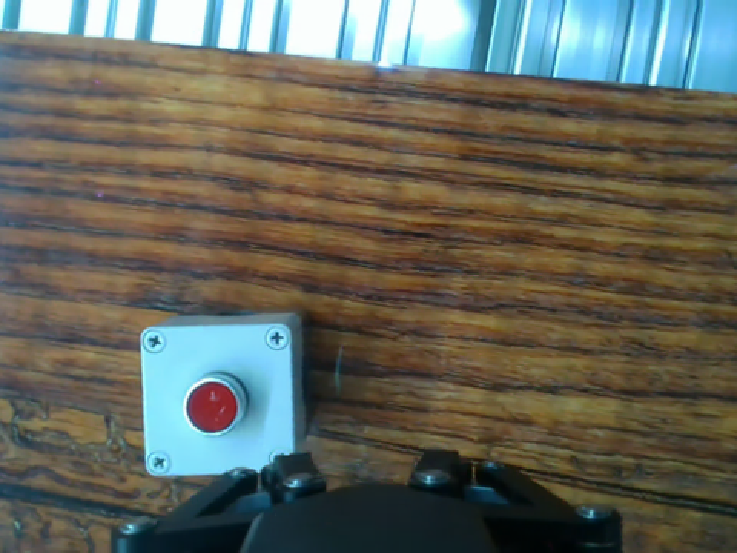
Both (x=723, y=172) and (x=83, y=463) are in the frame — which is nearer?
(x=723, y=172)

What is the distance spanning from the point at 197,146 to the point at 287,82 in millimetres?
65

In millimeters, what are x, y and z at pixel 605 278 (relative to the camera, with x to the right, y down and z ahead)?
(138, 1, 401)

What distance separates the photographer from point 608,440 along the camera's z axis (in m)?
0.407

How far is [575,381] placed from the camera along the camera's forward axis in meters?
0.406

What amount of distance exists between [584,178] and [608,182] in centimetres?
1.4

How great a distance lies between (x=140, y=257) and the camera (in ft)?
1.346

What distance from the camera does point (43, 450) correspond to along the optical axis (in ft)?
1.378

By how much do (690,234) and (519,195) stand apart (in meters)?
0.100

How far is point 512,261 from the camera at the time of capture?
15.84 inches

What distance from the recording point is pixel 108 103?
15.96 inches

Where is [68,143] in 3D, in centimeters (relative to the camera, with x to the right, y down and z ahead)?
(-17.5, -7.7, 40.8)

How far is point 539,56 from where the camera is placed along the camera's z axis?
39.6cm

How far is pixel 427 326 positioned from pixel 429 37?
0.548 ft

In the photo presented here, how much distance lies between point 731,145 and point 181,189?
1.039 ft

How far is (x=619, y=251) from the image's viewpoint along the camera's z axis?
1.310 ft

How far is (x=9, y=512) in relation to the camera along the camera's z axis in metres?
0.423

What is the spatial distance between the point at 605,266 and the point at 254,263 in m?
0.205

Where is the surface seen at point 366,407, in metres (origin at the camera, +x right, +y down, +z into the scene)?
(-0.001, 0.078, 0.412)
